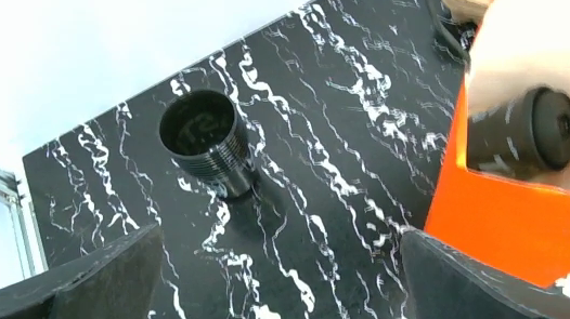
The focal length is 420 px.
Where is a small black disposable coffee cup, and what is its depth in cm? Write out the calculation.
Pixel: (204, 136)
Edge pixels: (179, 97), (246, 192)
Span in the image = √((246 - 179)² + (192 - 97)²) = 116 px
True span ≈ 14.6 cm
Distance = focal length · true span / span in the image = 420 · 14.6 / 116 = 52.9 cm
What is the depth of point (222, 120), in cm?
50.2
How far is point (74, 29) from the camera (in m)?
0.537
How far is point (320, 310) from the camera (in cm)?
48.1
